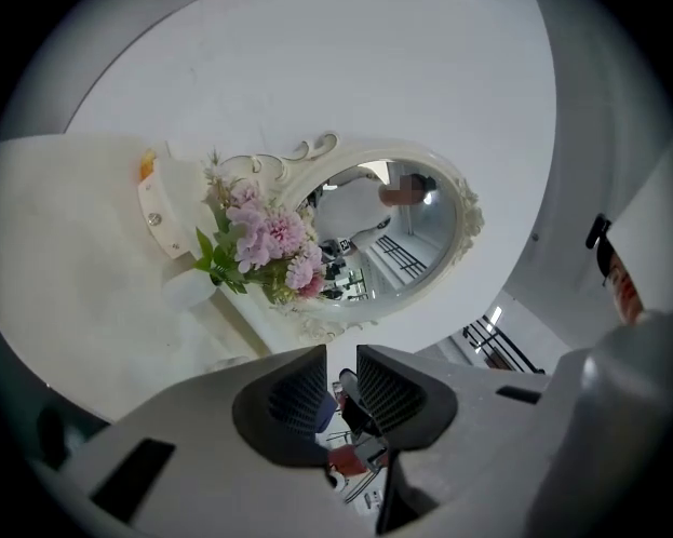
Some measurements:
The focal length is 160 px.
Q: Between the surface at (x=300, y=238) and the surface at (x=433, y=307), which is at greater depth?
A: surface at (x=433, y=307)
Q: Give me the depth of the surface at (x=310, y=119). [m] Number only.
A: 0.267
Q: Camera-to-surface at (x=440, y=272) range (m)? Number only.
A: 0.520
Q: Checking: how far is the surface at (x=451, y=266) from my camera right now (m)? Number only.
A: 0.507
